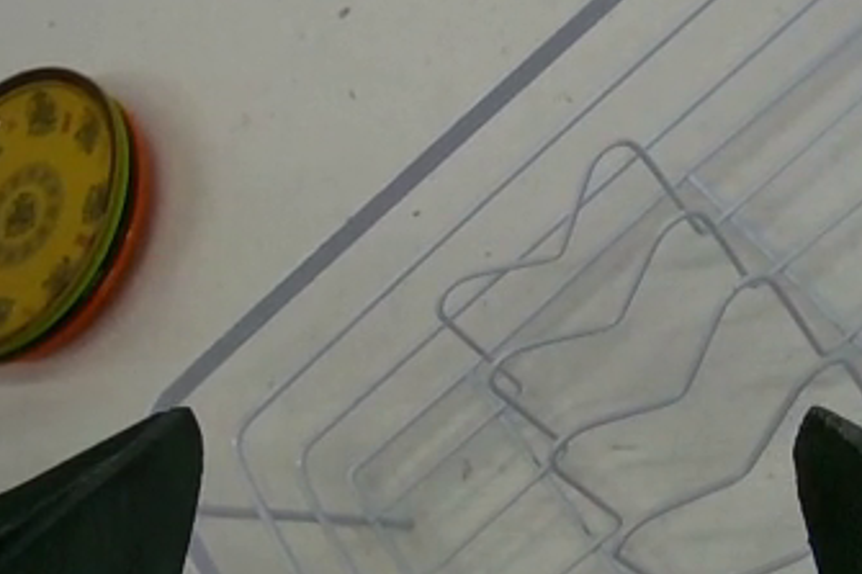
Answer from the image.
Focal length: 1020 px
Is the orange plate seen at (137, 230) too far for the gripper's fingertips, given they can travel 7 inches at most? Reply YES or NO.
YES
Which way — right or left — should the gripper move to back off from the patterned plate seen at (16, 212)?
right
Would the fingertips overshoot the level of the patterned plate seen at (16, 212) were the gripper moved 5.1 inches forward along its axis? Reply YES or NO.
NO
